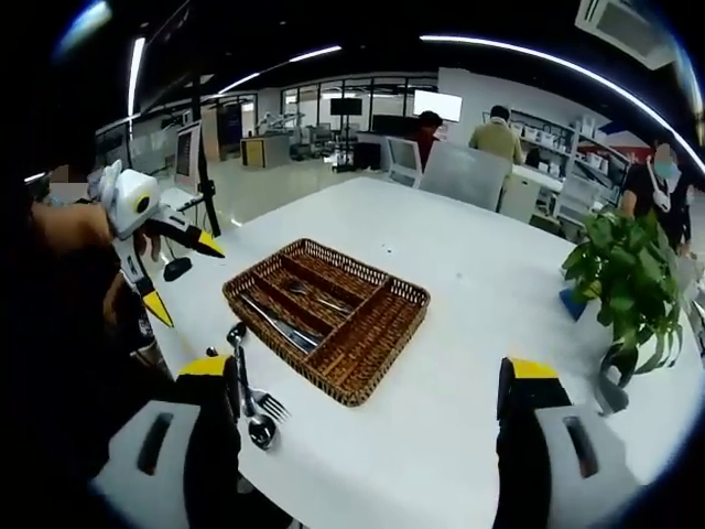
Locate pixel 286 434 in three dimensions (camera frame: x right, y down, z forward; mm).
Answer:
(-108, 244, 238)

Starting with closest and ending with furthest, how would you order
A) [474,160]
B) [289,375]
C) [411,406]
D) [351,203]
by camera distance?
[411,406] < [289,375] < [351,203] < [474,160]

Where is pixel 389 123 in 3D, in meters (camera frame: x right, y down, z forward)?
(0.540, -2.955, 4.512)

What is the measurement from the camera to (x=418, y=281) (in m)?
0.53

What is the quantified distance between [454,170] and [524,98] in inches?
169.43

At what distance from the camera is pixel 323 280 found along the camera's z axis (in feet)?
1.53

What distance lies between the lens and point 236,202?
3.14m

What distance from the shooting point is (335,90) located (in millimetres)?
5279

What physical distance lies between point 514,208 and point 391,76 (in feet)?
15.79

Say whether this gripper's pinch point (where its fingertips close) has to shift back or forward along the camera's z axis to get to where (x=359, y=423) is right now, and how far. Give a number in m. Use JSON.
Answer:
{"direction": "forward", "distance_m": 0.137}

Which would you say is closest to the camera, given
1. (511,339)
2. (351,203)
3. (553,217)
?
(511,339)

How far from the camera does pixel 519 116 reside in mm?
3271

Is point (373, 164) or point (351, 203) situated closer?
point (351, 203)

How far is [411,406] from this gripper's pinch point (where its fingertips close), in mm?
236

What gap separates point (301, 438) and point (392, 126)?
533.1 cm

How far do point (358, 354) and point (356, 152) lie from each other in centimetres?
479.1

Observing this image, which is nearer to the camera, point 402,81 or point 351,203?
point 351,203

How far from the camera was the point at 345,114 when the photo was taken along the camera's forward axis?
3.78 meters

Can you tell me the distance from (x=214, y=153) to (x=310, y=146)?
9.312ft

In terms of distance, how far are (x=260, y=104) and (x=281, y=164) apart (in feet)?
8.37

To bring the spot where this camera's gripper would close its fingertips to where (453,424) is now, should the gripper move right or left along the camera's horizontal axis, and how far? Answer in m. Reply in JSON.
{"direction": "right", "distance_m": 0.117}

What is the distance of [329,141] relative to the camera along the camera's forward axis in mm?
5532

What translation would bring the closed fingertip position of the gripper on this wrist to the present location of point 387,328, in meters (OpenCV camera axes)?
(0.029, 0.074, 0.281)

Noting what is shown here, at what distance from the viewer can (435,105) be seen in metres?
2.47

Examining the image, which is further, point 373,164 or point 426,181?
point 373,164

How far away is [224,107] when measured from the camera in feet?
15.10

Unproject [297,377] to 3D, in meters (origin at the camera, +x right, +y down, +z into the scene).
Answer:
(-0.106, 0.189, 0.321)
